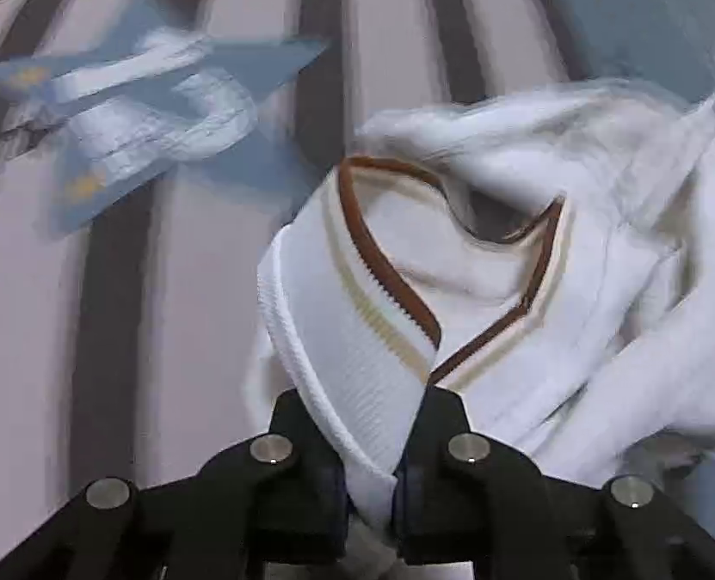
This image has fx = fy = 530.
Prompt: What's the length of the vector from point (151, 442) to point (166, 351)? Give it in cm. A rough figure will do. Number only.
Response: 4

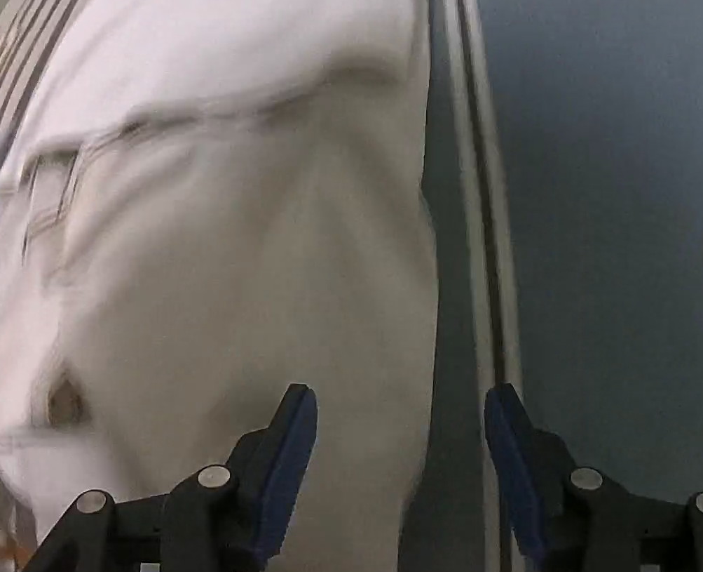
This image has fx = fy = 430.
Prompt: What's the length of the vector from point (627, 80) to point (647, 143)? Give it in cm. A rough figure will do. Number only.
Response: 3

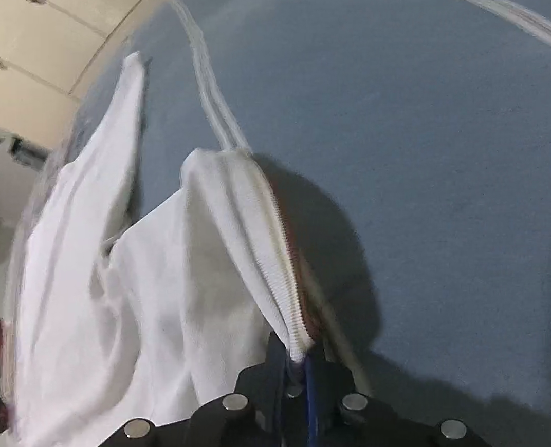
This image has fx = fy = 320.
Prompt: What's the length of the vector from point (347, 207) to point (496, 438)? Give it in cm. A rough figure will do. Number only.
Response: 10

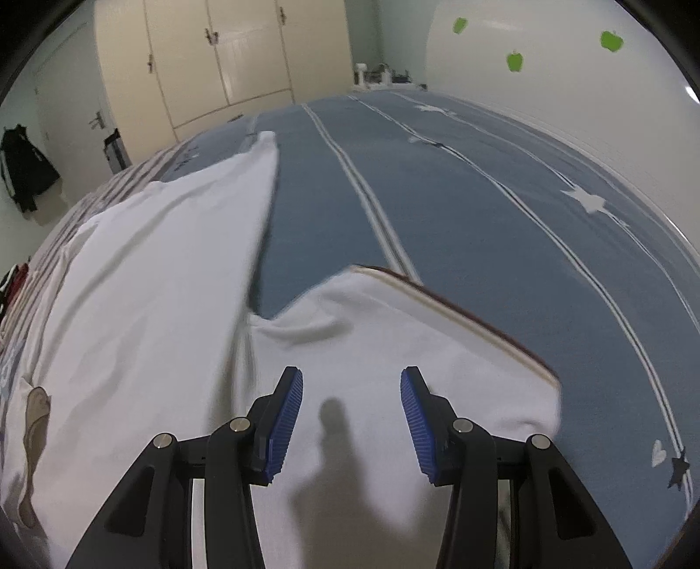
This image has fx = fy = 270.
Prompt: What's the length of the vector from point (417, 377) to point (469, 230)? Give it in cm. A rough figure will do. Number only.
Response: 18

